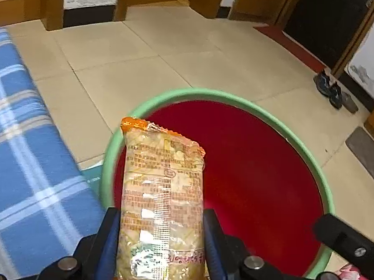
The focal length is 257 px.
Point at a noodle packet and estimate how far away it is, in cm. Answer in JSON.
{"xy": [161, 208], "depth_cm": 11.2}
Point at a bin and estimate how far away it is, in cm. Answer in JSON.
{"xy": [313, 162], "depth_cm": 26.3}
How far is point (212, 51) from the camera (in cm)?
157.3
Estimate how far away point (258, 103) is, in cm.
132.5
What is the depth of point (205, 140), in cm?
34.5
